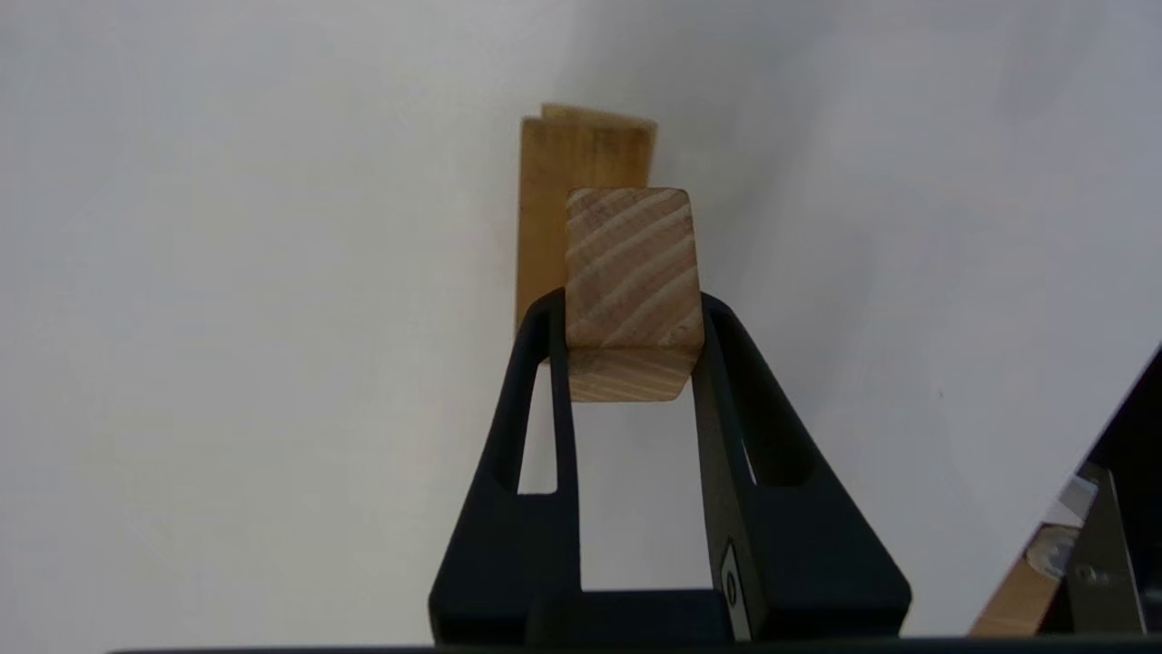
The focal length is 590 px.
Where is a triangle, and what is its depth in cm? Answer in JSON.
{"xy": [634, 267], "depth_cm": 10.9}
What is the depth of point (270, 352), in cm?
19.5
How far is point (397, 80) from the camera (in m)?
0.163
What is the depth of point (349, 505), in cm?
22.0
